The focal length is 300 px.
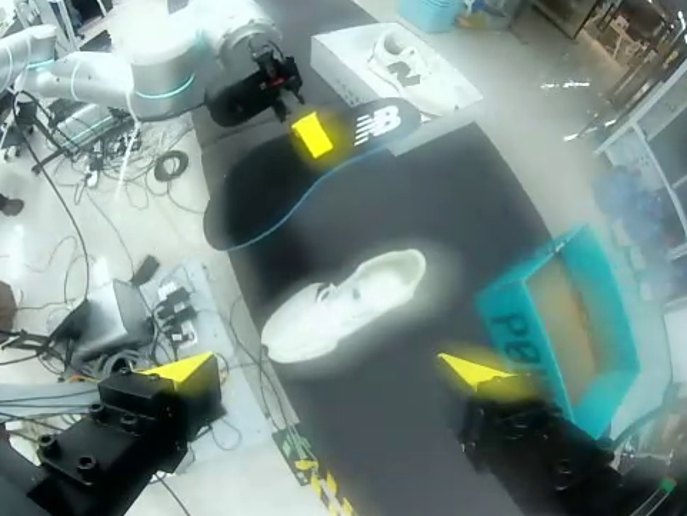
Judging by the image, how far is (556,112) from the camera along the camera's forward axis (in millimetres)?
2012

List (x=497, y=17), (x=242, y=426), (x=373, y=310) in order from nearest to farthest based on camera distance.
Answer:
1. (x=373, y=310)
2. (x=242, y=426)
3. (x=497, y=17)

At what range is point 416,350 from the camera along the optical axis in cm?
52.6

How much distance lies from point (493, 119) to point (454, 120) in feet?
5.227

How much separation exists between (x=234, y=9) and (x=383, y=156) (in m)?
0.440

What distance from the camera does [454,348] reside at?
0.534 m

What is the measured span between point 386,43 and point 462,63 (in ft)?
6.323

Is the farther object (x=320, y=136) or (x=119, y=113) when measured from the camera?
(x=119, y=113)

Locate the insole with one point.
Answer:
(297,175)

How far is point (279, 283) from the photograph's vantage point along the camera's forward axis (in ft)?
1.746

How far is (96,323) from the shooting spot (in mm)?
823

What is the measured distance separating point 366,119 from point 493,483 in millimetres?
718

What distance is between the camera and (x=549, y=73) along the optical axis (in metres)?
2.231

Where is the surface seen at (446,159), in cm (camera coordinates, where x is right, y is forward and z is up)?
(24.5, 65.8, 23.1)

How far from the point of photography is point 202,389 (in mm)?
91

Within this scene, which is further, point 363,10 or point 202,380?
point 363,10

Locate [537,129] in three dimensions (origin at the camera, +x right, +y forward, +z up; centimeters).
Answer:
(156.6, 188.0, 100.5)

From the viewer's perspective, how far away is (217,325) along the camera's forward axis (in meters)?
1.117
